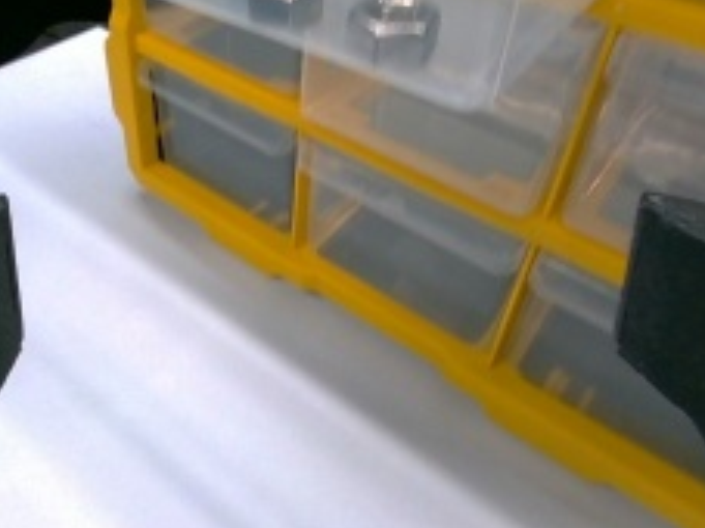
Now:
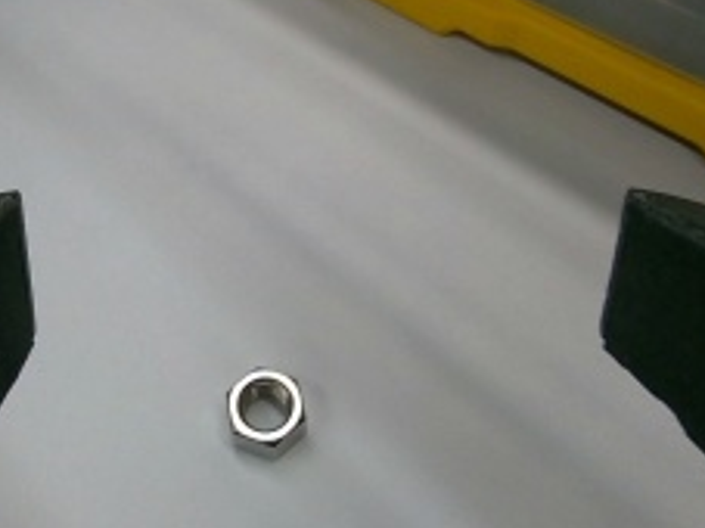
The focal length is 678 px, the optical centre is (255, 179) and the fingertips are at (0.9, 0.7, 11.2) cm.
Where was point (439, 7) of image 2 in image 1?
[266, 259]
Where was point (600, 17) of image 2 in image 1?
[370, 273]
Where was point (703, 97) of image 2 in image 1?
[434, 334]
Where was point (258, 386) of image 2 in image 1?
out of view
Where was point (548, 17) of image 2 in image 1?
[336, 271]
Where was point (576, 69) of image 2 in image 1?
[357, 311]
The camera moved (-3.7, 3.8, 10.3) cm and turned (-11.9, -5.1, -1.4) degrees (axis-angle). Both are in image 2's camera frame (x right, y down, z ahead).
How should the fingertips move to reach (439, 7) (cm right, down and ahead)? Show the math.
Match in image 1: (266, 259)
Lens distortion: small
Corrected for the turn = (266, 259) rotated by (11.9, 5.1, 1.4) degrees = (326, 119)
Shift in x = 326 - 439 = -113 px
Pixels from centre = 326 - 255 = 71 px
Depth = (focal length * move right - pixels from centre * move ahead) / shift = (678 * (-3.7) - 71 * 10.3) / (-113) = (-2508.6 - 731.3) / (-113) = -3239.9 / (-113) = 28.7 cm
Right of the camera = (x - centre x) * depth / focal length = (439 - 255) * 28.7 / 678 = 7.8 cm
Down from the camera = (y - centre y) * depth / focal length = (7 - 179) * 28.7 / 678 = -7.3 cm
Offset = (right, down, depth) - fingertips = (7.8, -7.3, 28.7) - (0.9, 0.7, 11.2) = (6.9, -8.0, 17.5) cm
Between the fingers? no
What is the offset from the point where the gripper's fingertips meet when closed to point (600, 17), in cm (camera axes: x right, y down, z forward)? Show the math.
Match in image 1: (370, 273)
Lens distortion: small
Corrected for the turn = (370, 273) rotated by (11.9, 5.1, 1.4) degrees = (432, 135)
Shift in x = 432 - 600 = -168 px
Pixels from centre = 432 - 255 = 177 px
Depth = (focal length * move right - pixels from centre * move ahead) / shift = (678 * (-3.7) - 177 * 10.3) / (-168) = (-2508.6 - 1823.1) / (-168) = -4331.7 / (-168) = 25.8 cm
Right of the camera ~ 13.3 cm
Down from the camera ~ -6.2 cm
Offset = (right, down, depth) - fingertips = (13.3, -6.2, 25.8) - (0.9, 0.7, 11.2) = (12.4, -6.9, 14.6) cm
Between the fingers? no
